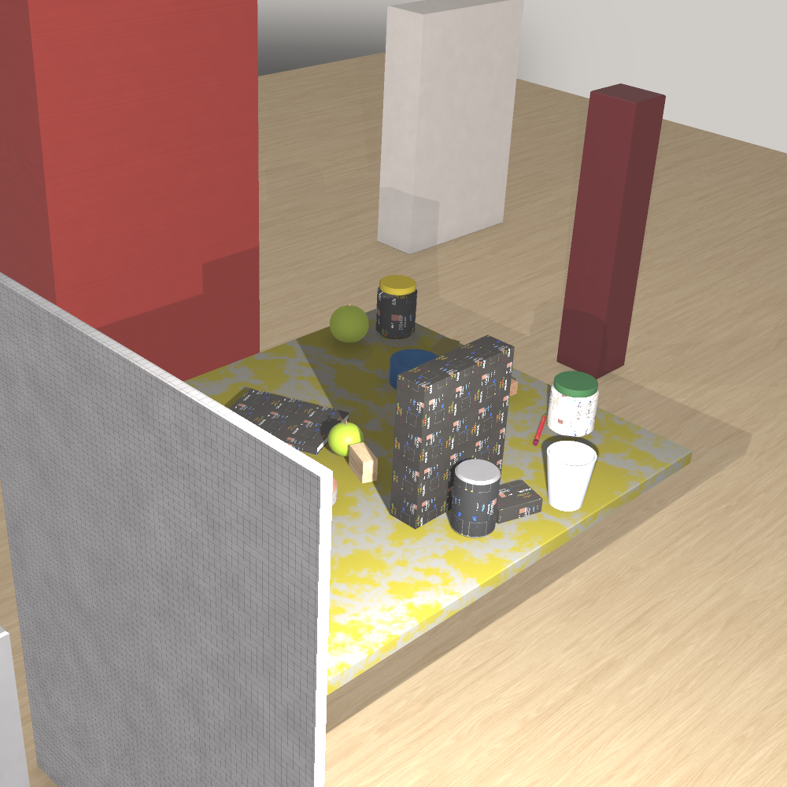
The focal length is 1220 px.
Which is closer: the jar near (573, 404), the can near (475, 498)? Use a full sentence. Comparing the jar near (573, 404) with the can near (475, 498), the nearer to the camera is the can.
What's the z-distance of the book near (290, 419) from the camera? Give it in feet. Use a full sentence. The distance between the lens and the book near (290, 419) is 7.4 feet.
The cup near (569, 474) is how far from the camera? Give it in feet. Use a full sentence. The estimated depth of the cup near (569, 474) from the camera is 6.6 feet.
distance the jar near (573, 404) and the can near (475, 498)
Give it in feet. Use a full sentence. The 3D distance between the jar near (573, 404) and the can near (475, 498) comes to 1.3 feet.
